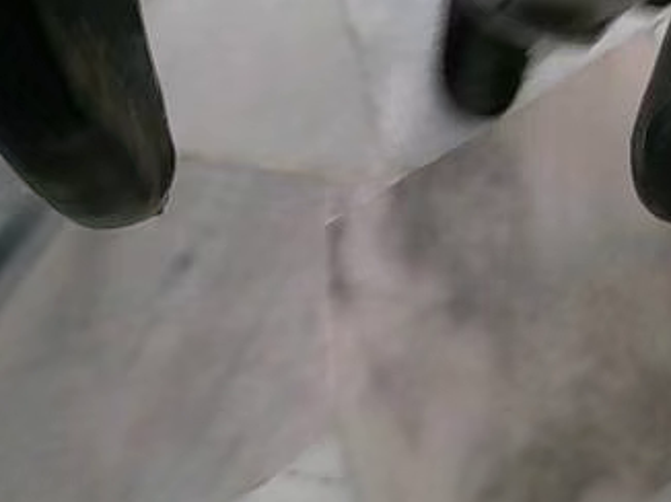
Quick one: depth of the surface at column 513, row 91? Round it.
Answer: It's roughly 60 cm from the lens.
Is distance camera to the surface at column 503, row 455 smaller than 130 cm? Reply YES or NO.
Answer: YES
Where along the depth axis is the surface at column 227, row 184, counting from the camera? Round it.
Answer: About 64 cm from the camera.
